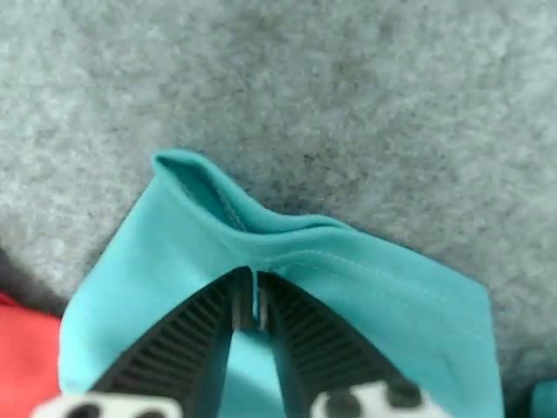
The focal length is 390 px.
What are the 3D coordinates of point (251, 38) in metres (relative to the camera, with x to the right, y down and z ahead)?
(-0.007, -0.045, 0.104)

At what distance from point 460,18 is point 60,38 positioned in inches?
4.30

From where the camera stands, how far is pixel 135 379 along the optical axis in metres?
0.083

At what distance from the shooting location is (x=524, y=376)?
131 mm

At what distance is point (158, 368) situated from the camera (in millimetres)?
86

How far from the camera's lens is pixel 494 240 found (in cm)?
11.8

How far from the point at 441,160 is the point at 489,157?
0.51 inches

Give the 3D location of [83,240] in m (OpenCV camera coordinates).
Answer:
(-0.063, 0.010, 0.129)

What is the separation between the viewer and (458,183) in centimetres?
11.4

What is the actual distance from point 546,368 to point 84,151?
162 mm

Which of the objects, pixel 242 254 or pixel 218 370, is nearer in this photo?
pixel 218 370

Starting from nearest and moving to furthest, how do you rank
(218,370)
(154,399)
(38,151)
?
(154,399) < (218,370) < (38,151)

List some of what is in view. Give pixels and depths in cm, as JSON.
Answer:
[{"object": "teal shirt", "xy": [365, 296], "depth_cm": 12.3}, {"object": "gray table", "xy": [392, 105], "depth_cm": 10.9}]

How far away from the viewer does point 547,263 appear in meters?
0.119

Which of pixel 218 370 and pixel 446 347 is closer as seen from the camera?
pixel 218 370

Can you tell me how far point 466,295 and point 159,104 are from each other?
0.110m

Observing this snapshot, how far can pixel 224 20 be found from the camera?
0.104 metres

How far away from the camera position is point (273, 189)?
0.383 ft
